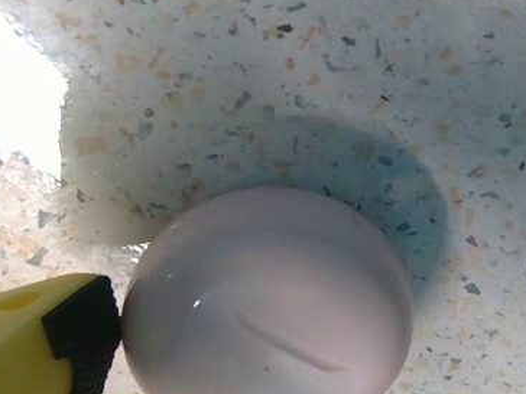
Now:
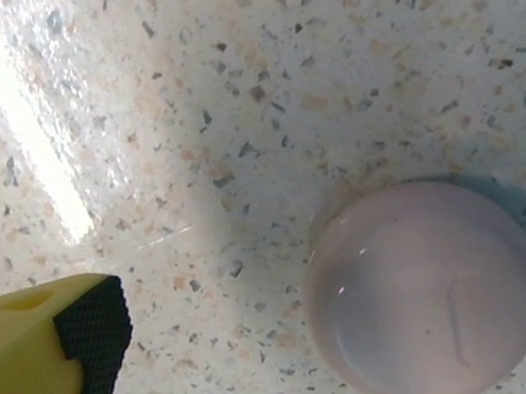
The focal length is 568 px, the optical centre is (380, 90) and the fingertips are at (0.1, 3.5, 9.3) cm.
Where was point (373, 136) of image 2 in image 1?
[172, 160]
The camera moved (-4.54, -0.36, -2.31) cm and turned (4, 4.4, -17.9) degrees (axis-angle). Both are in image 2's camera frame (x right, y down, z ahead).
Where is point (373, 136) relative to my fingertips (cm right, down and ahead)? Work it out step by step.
In image 1: (172, 160)
Lens distortion: small
Corrected for the turn = (172, 160) rotated by (-4, -4.4, 17.9) degrees = (102, 126)
Parallax in x = 102 - 373 = -271 px
Pixels from centre = 102 - 380 = -278 px
Depth = (focal length * move right - pixels from centre * move ahead) / parallax = (568 * (-4.54) - (-278) * (-2.31)) / (-271) = (-2578.72 - 642.18) / (-271) = -3220.9 / (-271) = 11.9 cm
Right of the camera = (x - centre x) * depth / focal length = (373 - 380) * 11.9 / 568 = -0.1 cm
Down from the camera = (y - centre y) * depth / focal length = (136 - 90) * 11.9 / 568 = 1.0 cm
Offset = (right, down, depth) - fingertips = (-0.1, 1.0, 11.9) - (0.1, 3.5, 9.3) = (-0.2, -2.5, 2.6) cm
Is that point where the fingertips would close? no
